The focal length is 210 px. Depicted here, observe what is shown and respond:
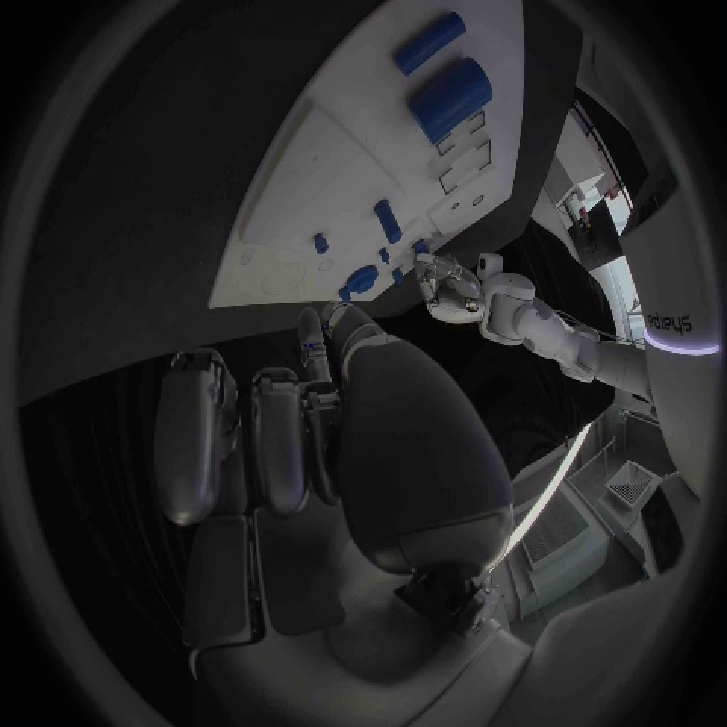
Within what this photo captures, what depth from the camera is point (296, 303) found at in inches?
13.48

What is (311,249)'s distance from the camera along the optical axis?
0.206m

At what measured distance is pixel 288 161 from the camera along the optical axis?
107 mm

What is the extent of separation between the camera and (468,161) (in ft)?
0.521

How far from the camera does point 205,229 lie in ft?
0.437

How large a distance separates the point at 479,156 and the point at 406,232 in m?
0.139

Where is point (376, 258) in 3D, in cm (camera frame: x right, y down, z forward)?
(3.0, -14.1, 32.6)

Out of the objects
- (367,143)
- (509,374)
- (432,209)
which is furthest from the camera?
(509,374)

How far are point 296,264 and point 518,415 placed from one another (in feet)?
4.150

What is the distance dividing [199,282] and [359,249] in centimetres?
21.3

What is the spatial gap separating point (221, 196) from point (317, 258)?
0.143 m

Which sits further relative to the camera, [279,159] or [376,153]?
[376,153]

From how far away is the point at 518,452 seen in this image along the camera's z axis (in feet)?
3.114

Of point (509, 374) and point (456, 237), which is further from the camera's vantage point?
point (509, 374)

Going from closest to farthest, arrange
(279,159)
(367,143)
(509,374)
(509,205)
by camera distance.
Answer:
(279,159) → (367,143) → (509,205) → (509,374)

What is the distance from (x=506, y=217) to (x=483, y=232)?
0.070 m

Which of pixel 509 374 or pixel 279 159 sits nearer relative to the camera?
pixel 279 159

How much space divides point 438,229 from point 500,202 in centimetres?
15.1

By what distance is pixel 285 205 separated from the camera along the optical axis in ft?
0.457

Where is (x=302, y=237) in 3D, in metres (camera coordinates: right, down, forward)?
(-0.056, -0.099, 0.182)

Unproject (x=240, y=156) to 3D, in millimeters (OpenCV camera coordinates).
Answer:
(-84, -117, 101)

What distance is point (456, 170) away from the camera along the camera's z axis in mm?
168

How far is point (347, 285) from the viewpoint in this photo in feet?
1.156
